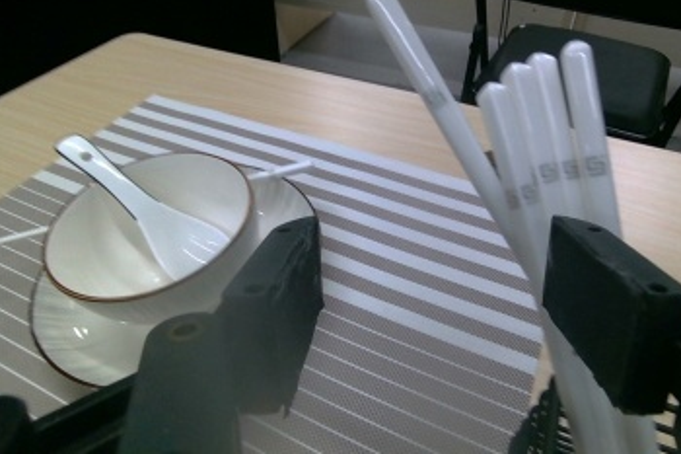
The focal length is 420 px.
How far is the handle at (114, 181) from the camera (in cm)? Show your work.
True span ≈ 6.5 cm
Endpoints: (64, 139), (146, 208)
Span in pixels = √((146 - 64)² + (208 - 139)²) = 107 px
Depth = focal length · true span / span in pixels = 420 · 6.5 / 107 = 25.5 cm
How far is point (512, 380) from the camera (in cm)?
25.3
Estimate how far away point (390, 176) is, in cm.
37.7
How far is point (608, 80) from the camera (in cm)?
90.5
